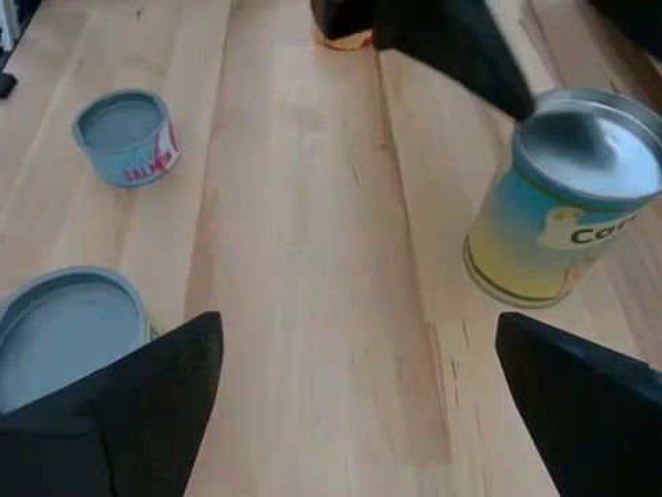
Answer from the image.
| lateral gap from the jaws to the can located at column 596, row 153 | Right 10 cm |
| Image-frame vertical shift to point the fingers at the can located at column 596, row 153 | Up |
| the can located at column 596, row 153 forward separation from the fingertips along the approach axis | 10 cm |
